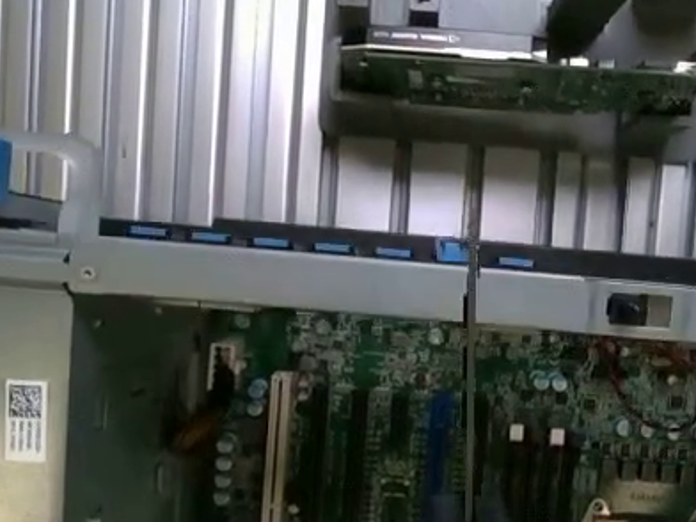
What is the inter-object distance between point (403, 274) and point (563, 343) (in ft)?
0.579

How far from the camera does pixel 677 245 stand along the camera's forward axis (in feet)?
1.218

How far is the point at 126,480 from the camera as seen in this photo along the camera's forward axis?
0.278 m

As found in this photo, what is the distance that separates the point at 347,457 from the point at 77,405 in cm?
16.8

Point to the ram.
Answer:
(469, 343)

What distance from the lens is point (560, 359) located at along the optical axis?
1.165ft

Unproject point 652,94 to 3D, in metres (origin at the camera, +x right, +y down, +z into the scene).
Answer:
(0.138, -0.075, 0.311)

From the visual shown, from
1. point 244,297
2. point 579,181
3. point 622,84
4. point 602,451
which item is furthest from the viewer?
point 579,181

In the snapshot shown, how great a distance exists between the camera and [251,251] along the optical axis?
0.701ft

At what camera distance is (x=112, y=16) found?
0.394 m

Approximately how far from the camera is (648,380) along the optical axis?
35.1 cm

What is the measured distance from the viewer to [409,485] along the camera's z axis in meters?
0.360

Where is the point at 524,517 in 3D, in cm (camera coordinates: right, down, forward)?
(9.3, 13.5, 35.1)

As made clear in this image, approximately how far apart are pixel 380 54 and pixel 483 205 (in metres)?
0.111

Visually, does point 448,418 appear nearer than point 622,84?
No

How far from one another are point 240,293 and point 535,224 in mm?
213

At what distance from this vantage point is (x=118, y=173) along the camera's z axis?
15.44 inches

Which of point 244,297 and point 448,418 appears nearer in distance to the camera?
point 244,297
